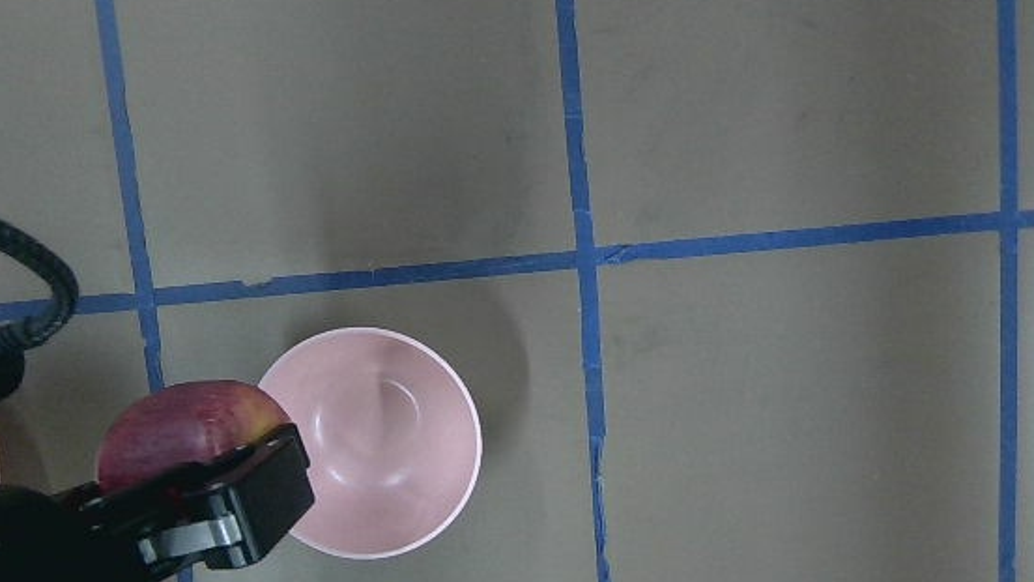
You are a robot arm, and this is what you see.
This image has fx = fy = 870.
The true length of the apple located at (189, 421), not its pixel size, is 0.064 m.
